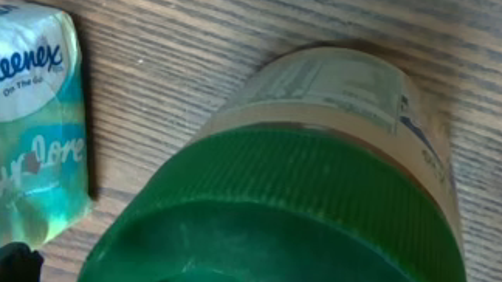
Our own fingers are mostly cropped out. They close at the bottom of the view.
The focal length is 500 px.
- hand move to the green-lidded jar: 0.004 meters to the left, 0.021 meters up and 0.020 meters back
